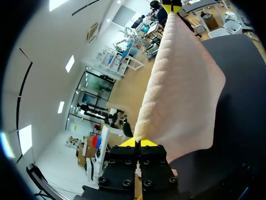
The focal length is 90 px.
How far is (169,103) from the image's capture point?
0.421 feet

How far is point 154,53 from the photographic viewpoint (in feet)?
7.262

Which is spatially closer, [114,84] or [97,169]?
[97,169]

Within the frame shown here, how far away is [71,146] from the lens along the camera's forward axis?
245.4 centimetres

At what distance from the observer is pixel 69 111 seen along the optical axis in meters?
3.633

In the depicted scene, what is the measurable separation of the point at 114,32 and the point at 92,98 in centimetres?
375.4

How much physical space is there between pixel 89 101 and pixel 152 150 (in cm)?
499.2

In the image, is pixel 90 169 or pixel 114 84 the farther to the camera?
pixel 114 84

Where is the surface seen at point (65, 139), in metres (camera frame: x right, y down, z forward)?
(-3.106, 1.553, 2.630)

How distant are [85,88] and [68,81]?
4.534 feet

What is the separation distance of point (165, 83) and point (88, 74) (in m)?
5.033

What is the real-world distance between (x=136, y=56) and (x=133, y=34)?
164.6cm

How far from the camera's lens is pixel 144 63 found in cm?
275.5

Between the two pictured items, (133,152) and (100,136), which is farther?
(100,136)

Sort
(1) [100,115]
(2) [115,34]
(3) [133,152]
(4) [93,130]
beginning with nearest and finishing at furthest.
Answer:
(3) [133,152]
(1) [100,115]
(2) [115,34]
(4) [93,130]

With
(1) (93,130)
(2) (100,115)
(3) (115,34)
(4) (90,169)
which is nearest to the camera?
(4) (90,169)

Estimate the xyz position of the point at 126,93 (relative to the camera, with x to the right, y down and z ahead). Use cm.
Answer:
(-34.0, -33.1, 305.2)

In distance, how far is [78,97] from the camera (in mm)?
3990

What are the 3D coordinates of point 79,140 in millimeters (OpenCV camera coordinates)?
(-2599, 1706, 3127)

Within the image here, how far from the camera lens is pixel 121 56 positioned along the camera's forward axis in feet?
12.071

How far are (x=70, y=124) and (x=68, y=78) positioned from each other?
2468 mm

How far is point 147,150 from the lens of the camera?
77 mm

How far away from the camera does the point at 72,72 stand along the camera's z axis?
2785 millimetres
